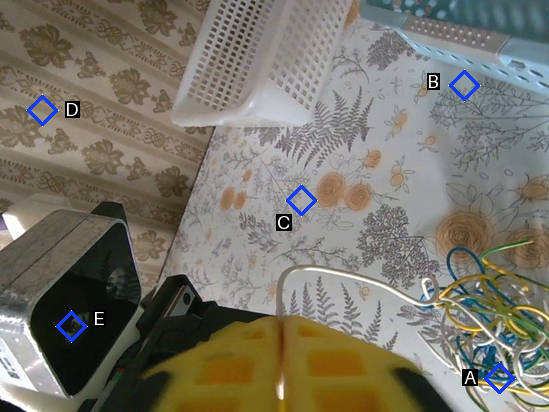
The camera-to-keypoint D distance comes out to 55.1 cm.
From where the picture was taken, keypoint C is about 39.2 cm away.
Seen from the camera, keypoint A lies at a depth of 19.1 cm.
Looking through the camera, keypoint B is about 27.4 cm away.
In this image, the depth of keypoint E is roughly 10.0 cm.
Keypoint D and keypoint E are 59.2 cm apart.
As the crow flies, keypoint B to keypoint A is 21.7 cm.
